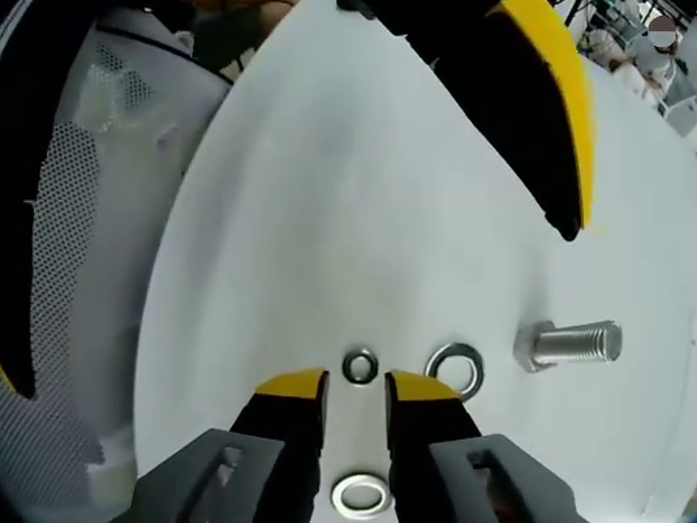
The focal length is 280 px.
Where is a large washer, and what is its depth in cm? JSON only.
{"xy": [454, 367], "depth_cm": 13.0}
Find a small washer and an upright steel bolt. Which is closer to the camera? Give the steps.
Small washer: pixel (360, 364), depth ≈ 13.4 cm
Upright steel bolt: pixel (567, 346), depth ≈ 9.2 cm
Comparison: 9.2 < 13.4
Closer to the camera: upright steel bolt
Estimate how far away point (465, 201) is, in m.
0.160
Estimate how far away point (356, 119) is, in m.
0.183
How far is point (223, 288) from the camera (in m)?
0.148
